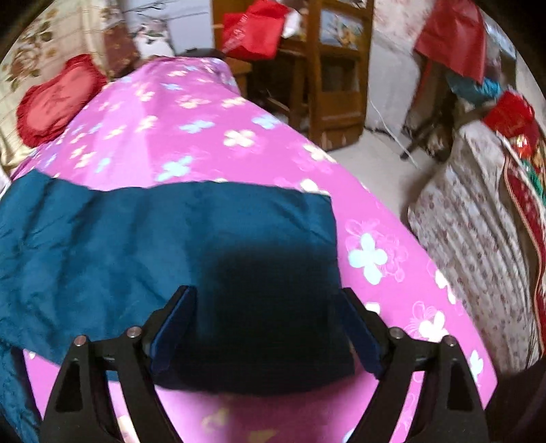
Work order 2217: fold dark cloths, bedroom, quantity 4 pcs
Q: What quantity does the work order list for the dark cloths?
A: 4 pcs
Q: what depth is the bed cover at (204, 129) at
Measure in mm. Roughly is fine.
A: Looks like 246 millimeters.
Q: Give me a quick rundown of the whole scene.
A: A dark blue cloth is spread over a bed with a flowery pink sheet, and two dark gripper fingers reach in from the bottom of the frame. Behind the bed there's brown wooden furniture with a red item near it, and a red cushion sits at the upper left. More fabric and clutter is piled along the right side.
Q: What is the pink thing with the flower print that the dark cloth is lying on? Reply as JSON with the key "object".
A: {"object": "bed sheet"}
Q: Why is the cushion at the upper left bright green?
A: It isn't green, it's red.
Q: Give me the range from the camera to the spot at (334, 68). Measure in mm. Roughly is fine.
A: Looks like 702 millimeters.
Q: depth of pixel (341, 173)
Measure in mm. Roughly is fine.
A: It's about 202 millimeters away.
Q: Determine the distance from the spot at (334, 68) to the bed cover at (204, 129). Measure in mm. Roughly is fine.
A: ~873 millimeters
